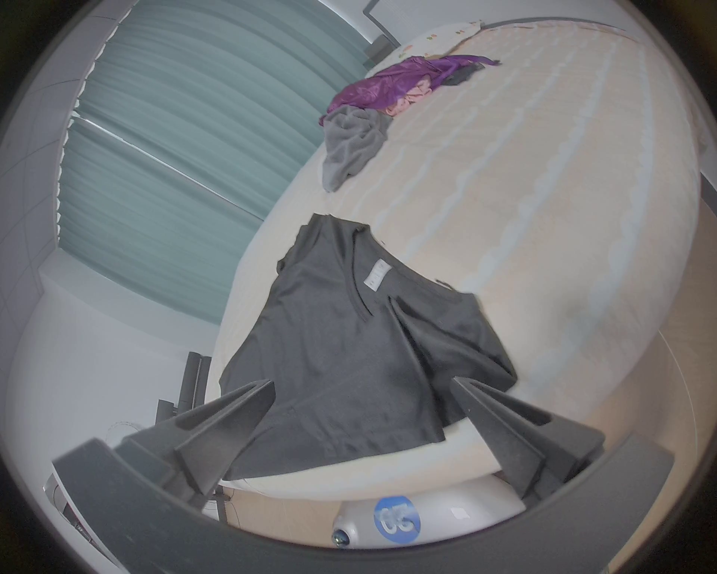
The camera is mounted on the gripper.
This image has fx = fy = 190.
Measured from the camera, is point (188, 373) farther than point (359, 372)? (yes/no)
yes
Which is closer: point (216, 163), point (354, 170)?
point (354, 170)
In this image, which is closer: point (431, 262) or point (269, 456)?
point (431, 262)
More than 40 centimetres between the camera and point (223, 148)? (yes/no)
yes
Checking: how far is point (431, 262) from point (188, 373)?
approximately 255.5 centimetres
Report the point-to-point distance between point (216, 163) and point (223, 148).
approximately 13.0 centimetres
